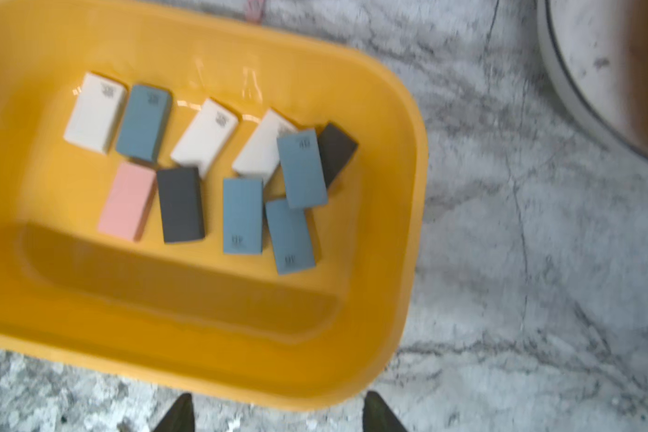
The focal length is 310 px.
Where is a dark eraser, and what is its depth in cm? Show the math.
Location: (178, 181)
Endpoints: (160, 207), (201, 202)
Size in pixels = √((201 − 160)² + (207 − 202)²) = 41 px
Real size ≈ 2.6 cm
Distance from the camera = focal length × real size / size in pixels = 310 × 2.6 / 41 = 19.7 cm
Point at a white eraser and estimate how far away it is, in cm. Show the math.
Location: (101, 98)
Endpoints: (83, 147), (108, 78)
Size in pixels = √((108 − 83)² + (147 − 78)²) = 73 px
Real size ≈ 4.6 cm
Distance from the camera = focal length × real size / size in pixels = 310 × 4.6 / 73 = 19.5 cm
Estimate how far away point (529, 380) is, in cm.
20.5
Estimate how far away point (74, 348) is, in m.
0.140
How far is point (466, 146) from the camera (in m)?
0.224
